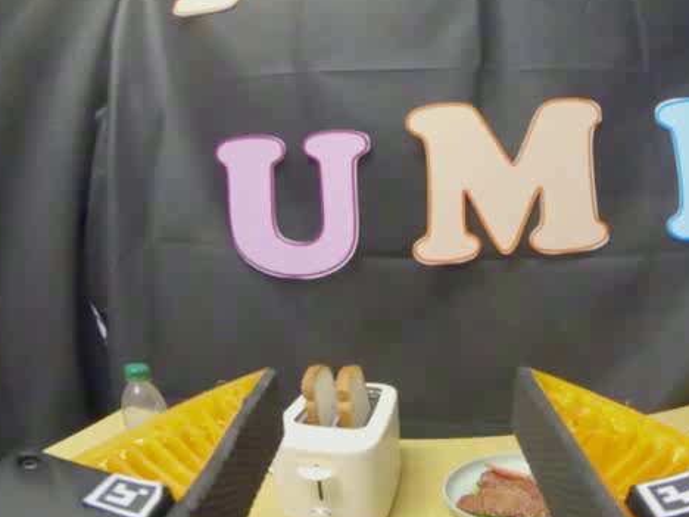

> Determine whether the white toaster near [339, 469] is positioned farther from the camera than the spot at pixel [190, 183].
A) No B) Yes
A
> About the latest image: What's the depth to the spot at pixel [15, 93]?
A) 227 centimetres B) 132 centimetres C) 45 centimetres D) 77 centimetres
D
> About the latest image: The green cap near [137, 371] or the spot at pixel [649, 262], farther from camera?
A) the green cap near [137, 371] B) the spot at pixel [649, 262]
B
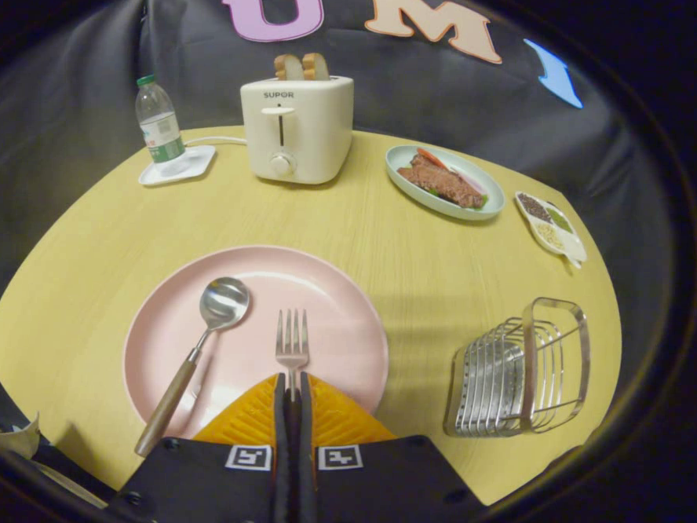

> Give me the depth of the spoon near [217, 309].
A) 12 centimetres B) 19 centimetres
B
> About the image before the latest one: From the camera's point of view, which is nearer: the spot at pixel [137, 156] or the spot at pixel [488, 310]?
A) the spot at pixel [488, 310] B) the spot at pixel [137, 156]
A
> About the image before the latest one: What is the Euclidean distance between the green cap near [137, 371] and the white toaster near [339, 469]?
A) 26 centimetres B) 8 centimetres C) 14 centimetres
A
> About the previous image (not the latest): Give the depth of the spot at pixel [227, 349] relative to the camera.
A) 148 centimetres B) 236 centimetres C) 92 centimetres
C
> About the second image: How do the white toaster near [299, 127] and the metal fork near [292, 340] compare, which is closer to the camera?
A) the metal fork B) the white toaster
A
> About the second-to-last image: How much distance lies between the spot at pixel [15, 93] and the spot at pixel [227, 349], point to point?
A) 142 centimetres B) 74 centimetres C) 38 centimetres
B
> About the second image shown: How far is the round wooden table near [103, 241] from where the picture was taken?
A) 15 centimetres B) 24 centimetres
B
